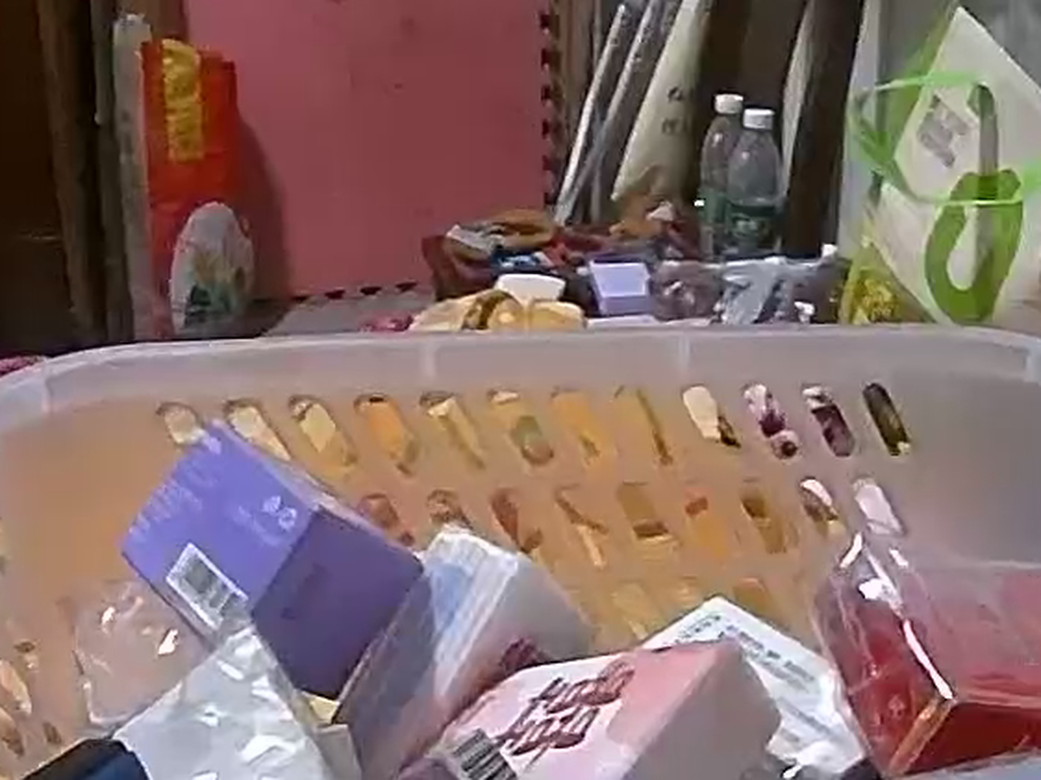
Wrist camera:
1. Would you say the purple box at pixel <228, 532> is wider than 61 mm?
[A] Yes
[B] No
B
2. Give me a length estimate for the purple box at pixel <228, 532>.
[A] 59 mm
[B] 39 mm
A
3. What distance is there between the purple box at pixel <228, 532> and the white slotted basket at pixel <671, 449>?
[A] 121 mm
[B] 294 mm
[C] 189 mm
A
